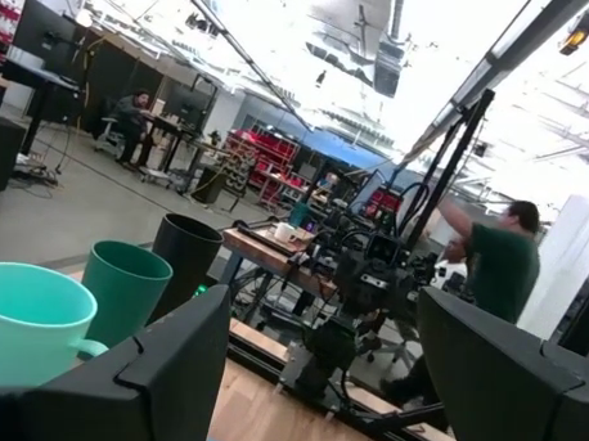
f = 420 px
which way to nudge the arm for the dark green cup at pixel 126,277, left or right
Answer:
left
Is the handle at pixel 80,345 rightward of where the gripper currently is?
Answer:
No
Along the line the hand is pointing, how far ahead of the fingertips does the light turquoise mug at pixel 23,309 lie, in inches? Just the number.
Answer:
7.0
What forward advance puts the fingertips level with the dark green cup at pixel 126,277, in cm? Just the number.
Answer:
23.2
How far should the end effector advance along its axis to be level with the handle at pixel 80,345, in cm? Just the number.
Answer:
14.0
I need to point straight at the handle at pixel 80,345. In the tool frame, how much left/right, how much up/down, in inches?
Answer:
left 6.1; down 4.3
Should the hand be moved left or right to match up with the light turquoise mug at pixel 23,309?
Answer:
left
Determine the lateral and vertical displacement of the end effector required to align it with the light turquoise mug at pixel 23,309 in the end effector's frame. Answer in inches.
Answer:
left 8.5; down 4.1
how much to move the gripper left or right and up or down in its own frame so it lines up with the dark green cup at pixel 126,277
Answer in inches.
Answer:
left 6.2; down 4.1
